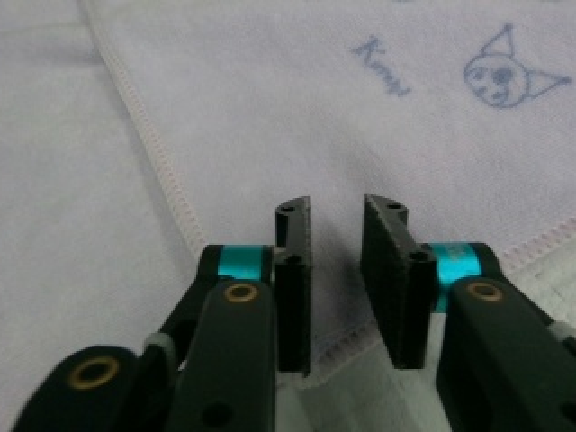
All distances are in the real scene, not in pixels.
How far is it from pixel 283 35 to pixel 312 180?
72mm

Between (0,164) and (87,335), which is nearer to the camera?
(87,335)

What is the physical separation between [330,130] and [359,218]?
41 millimetres

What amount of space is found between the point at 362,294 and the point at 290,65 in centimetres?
9.8

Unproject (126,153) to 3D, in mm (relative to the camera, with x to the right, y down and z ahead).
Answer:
(-60, -23, 146)

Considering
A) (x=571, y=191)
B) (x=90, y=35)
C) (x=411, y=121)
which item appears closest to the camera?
(x=571, y=191)

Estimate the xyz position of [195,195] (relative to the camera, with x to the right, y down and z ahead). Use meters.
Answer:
(-0.031, -0.007, 0.132)

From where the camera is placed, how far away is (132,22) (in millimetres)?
185

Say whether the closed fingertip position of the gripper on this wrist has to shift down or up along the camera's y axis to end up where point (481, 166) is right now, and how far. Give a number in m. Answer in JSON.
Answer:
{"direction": "up", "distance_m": 0.022}

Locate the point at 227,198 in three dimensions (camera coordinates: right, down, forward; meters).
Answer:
(-0.020, -0.006, 0.130)

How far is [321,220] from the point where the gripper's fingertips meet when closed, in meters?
0.007

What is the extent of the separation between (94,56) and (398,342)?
0.584 feet

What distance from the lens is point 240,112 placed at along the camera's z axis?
0.15 metres

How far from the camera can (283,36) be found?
16.0 centimetres

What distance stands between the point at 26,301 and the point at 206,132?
0.08m

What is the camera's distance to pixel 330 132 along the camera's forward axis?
0.13 meters

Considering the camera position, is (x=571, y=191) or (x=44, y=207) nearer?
(x=571, y=191)

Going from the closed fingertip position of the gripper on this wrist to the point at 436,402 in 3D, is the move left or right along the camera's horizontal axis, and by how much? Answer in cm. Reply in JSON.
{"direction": "right", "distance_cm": 2.2}

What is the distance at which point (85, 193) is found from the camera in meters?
0.14

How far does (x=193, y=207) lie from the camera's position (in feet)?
0.43

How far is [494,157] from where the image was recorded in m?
0.12

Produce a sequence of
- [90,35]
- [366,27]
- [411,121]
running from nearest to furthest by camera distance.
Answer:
1. [411,121]
2. [366,27]
3. [90,35]

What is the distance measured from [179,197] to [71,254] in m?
0.04

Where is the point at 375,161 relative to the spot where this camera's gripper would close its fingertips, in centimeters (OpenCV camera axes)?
(1.7, -2.4, 1.4)

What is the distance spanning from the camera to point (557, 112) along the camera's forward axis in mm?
124

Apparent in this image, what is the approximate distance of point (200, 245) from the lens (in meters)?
0.12
